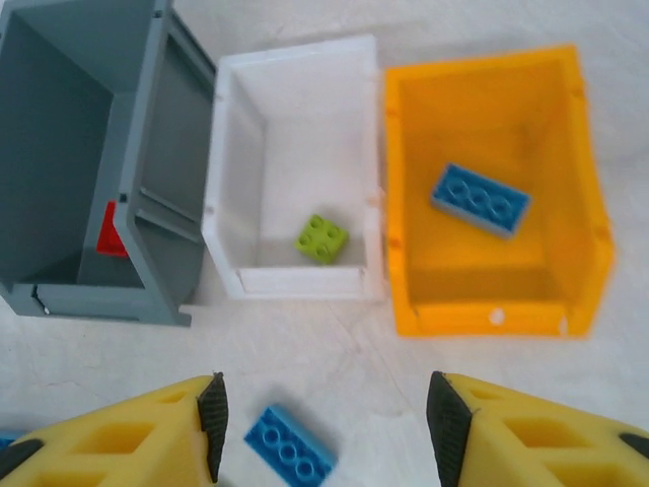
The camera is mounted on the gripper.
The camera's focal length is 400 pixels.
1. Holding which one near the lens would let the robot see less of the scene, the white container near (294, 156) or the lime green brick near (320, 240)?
The white container
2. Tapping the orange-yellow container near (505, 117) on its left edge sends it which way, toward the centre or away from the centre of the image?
Away from the centre
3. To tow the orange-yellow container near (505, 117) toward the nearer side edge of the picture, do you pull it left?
No
